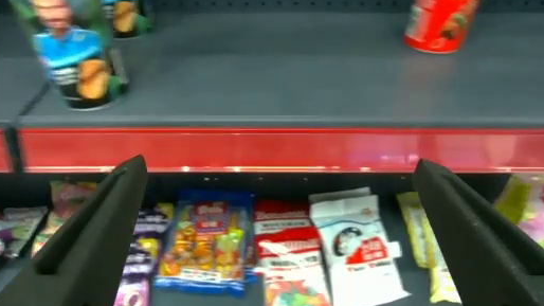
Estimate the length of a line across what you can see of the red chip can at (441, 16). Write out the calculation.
Physical size ≈ 6.8 cm
Edge pixels: (411, 7), (469, 25)
Size in pixels = √((469 - 411)² + (25 - 7)²) = 61 px
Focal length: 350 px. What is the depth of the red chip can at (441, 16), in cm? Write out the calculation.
Distance = focal length · physical size / size in pixels = 350 · 6.8 / 61 = 39.0 cm
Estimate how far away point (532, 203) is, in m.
0.583
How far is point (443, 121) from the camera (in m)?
0.312
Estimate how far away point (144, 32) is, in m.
0.457
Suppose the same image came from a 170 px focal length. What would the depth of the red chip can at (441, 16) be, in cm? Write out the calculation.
Distance = focal length · physical size / size in pixels = 170 · 6.8 / 61 = 19.0 cm
